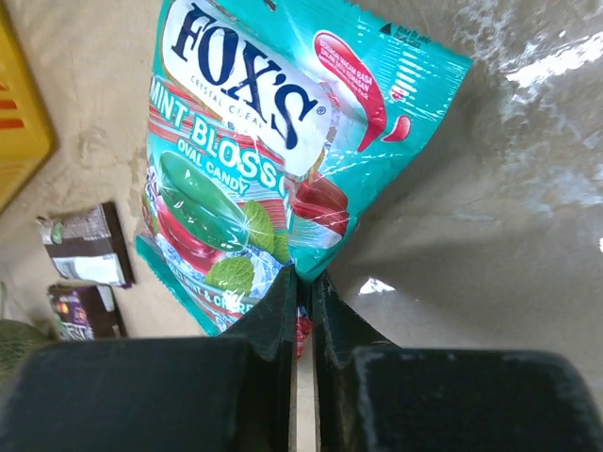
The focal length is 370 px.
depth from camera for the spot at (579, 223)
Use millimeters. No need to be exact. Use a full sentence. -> Seen from the camera, the spot at (579, 223) lies at a depth of 107 millimetres.
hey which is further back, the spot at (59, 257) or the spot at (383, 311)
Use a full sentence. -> Ranking the spot at (59, 257) and the spot at (383, 311) by depth, the farther comes out as the spot at (59, 257).
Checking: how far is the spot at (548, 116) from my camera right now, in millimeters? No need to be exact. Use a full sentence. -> The range from the camera to the spot at (548, 116) is 105 millimetres.
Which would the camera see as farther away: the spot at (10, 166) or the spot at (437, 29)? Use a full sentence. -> As for the spot at (10, 166) and the spot at (437, 29), the farther away is the spot at (10, 166).
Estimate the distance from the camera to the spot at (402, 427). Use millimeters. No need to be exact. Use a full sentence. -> The estimated depth of the spot at (402, 427) from the camera is 29 millimetres.
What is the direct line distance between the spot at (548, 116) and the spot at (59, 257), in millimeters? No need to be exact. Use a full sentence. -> The real-world distance between the spot at (548, 116) and the spot at (59, 257) is approximately 326 millimetres.
